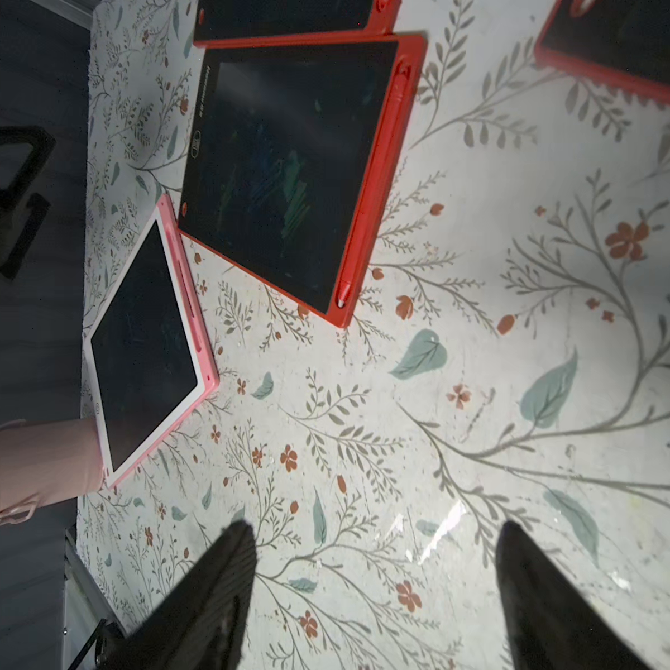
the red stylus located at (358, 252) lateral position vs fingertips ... Left 1.2 cm.
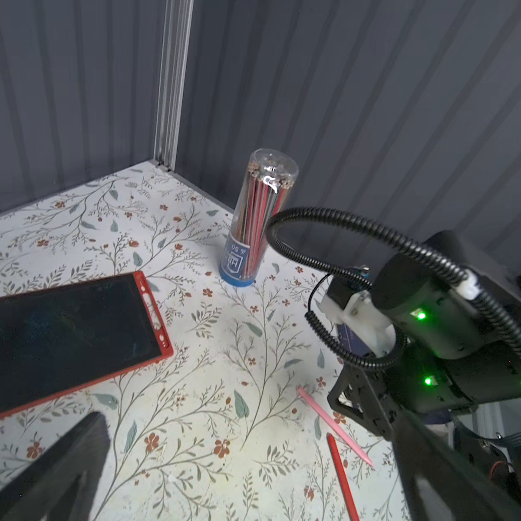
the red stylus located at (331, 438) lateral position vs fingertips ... Right 10.3 cm.
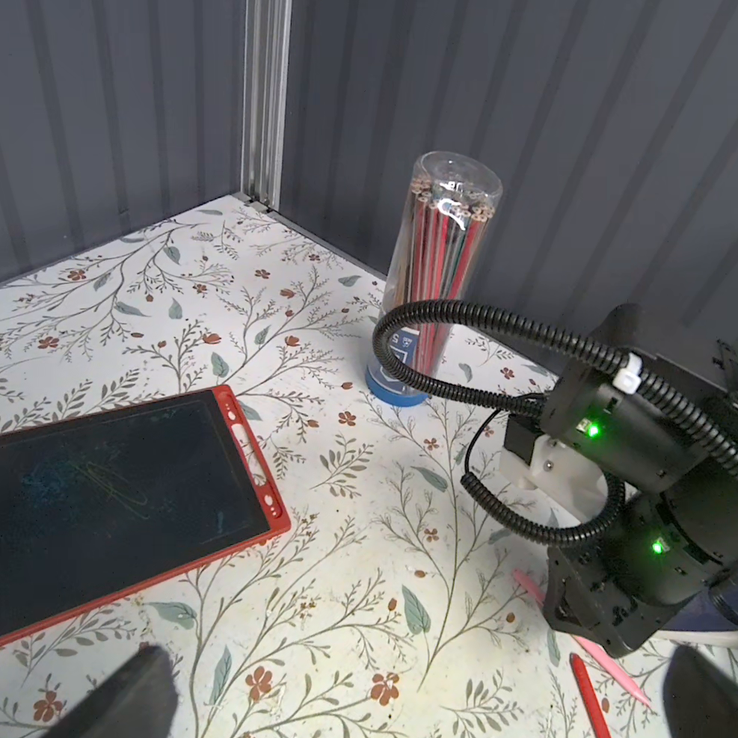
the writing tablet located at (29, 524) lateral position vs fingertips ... Left 24.3 cm.
